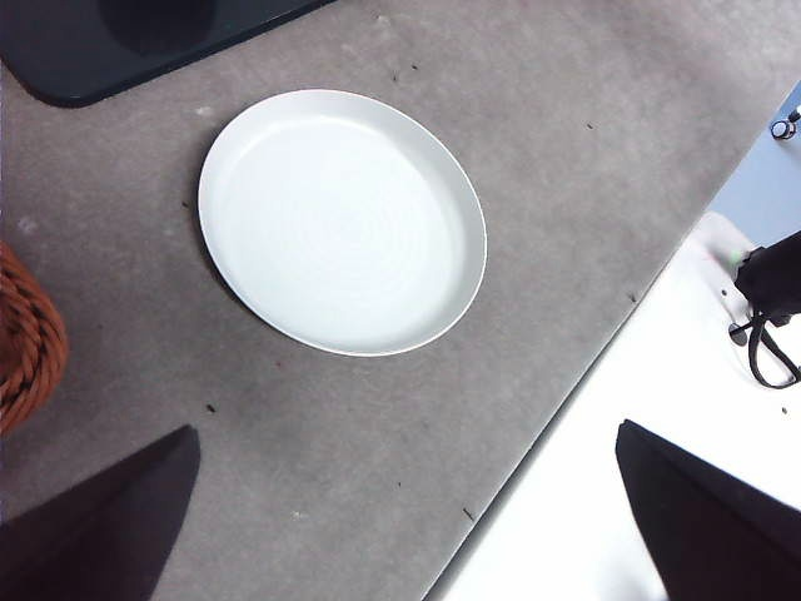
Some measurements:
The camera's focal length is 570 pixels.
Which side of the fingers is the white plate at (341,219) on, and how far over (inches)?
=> My estimate is 1.8 inches to the left.
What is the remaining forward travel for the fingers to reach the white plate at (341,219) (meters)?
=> Approx. 0.262 meters.
